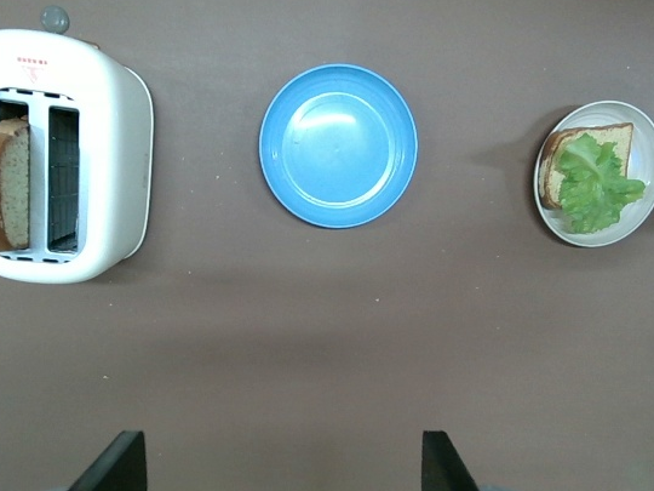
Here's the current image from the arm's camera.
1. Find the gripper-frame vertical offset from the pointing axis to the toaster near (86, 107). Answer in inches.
7.0 in up
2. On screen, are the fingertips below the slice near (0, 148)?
Yes
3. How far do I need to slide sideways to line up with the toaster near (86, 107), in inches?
7.5 in to the left
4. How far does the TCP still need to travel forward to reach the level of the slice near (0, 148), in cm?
20.8 cm
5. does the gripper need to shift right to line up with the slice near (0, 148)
No
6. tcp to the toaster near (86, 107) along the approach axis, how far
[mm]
260 mm
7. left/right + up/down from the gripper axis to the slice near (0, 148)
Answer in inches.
9.2 in to the left / 5.3 in up
